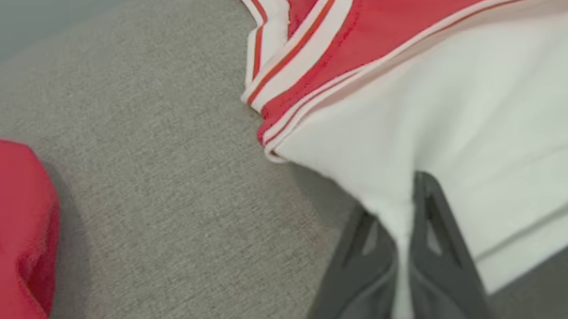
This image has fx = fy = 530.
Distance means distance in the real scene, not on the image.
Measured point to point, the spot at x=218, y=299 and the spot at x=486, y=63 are 5.3 inches apart.
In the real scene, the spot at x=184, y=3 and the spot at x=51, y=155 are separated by 5.6 inches, point to point.
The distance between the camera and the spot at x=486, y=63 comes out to 6.1 inches.
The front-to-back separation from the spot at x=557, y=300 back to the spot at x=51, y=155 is 5.6 inches.
